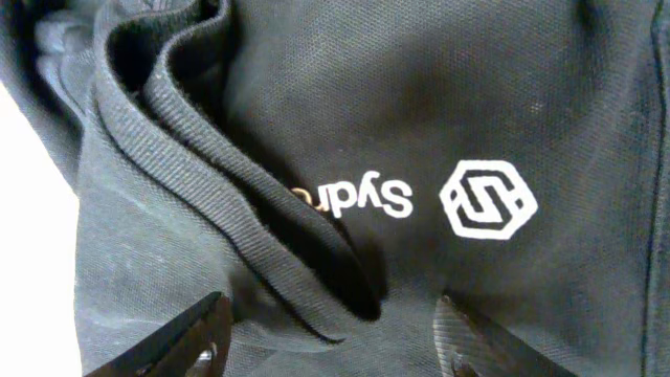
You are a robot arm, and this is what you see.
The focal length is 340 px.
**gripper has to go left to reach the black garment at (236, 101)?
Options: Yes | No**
Yes

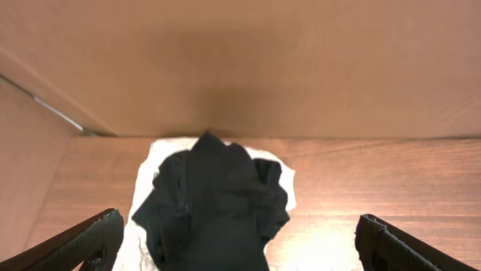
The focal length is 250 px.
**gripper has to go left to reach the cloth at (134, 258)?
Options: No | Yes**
Yes

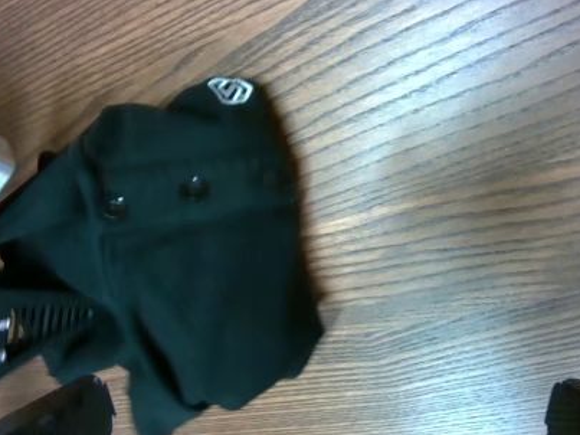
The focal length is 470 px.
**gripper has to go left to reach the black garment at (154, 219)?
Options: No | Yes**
Yes

